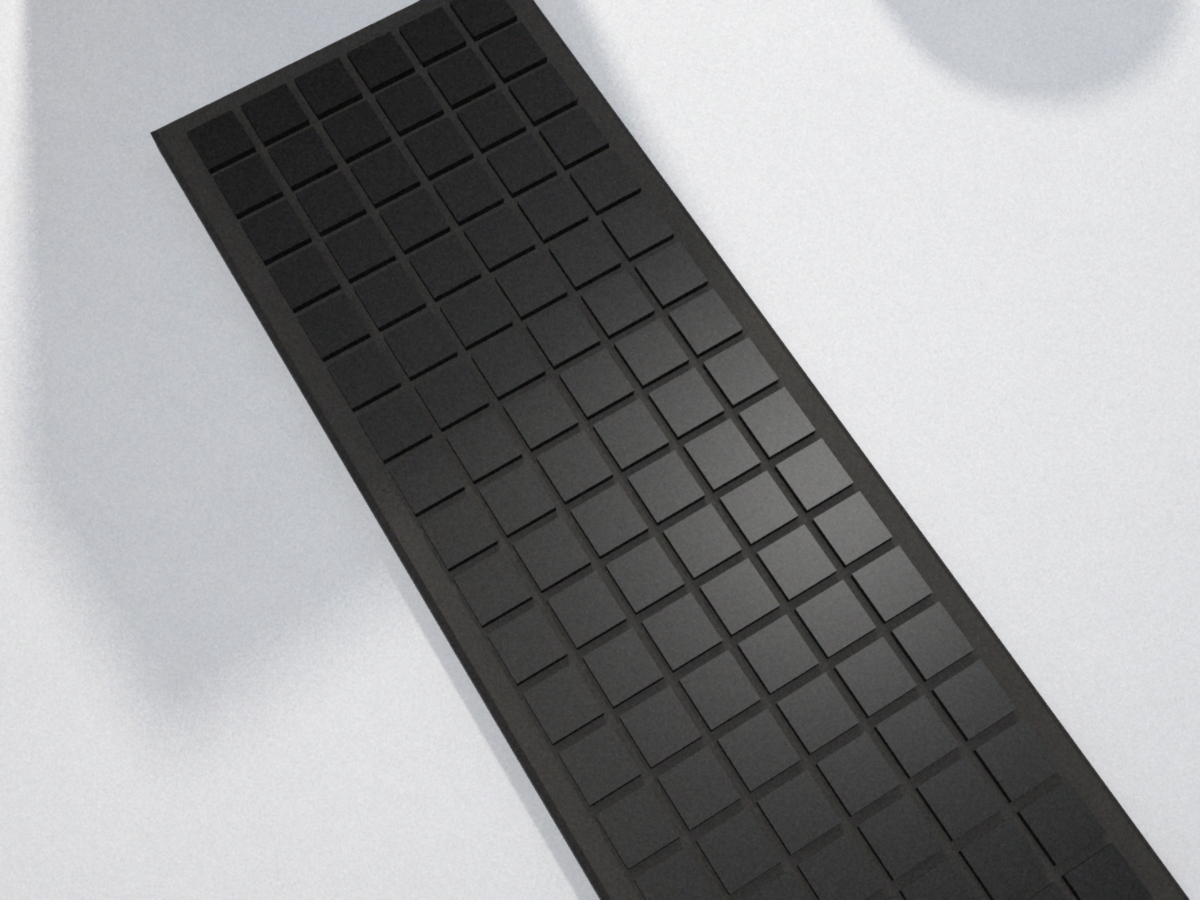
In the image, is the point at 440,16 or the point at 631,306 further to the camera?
the point at 440,16

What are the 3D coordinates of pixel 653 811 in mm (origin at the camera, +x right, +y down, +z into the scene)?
(14, 95, 393)

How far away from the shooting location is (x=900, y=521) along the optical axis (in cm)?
42.5

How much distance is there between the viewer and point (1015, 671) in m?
0.409

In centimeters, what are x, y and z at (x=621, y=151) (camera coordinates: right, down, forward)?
(0.7, -9.4, 47.1)

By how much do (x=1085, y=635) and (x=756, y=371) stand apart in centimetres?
12.0

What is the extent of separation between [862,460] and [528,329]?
105mm

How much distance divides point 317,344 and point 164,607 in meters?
0.088

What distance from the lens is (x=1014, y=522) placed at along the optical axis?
440 mm

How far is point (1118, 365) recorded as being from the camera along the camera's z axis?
45.8 cm

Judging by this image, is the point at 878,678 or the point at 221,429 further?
the point at 221,429

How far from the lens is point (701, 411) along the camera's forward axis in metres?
0.435

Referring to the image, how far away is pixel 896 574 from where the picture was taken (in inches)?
16.39

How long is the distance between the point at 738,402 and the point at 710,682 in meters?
0.083

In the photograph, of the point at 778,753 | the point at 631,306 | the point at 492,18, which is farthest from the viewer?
the point at 492,18

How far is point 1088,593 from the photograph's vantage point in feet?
1.416

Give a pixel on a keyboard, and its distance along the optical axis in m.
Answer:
(631, 490), 0.429 m

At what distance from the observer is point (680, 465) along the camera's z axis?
0.429 m
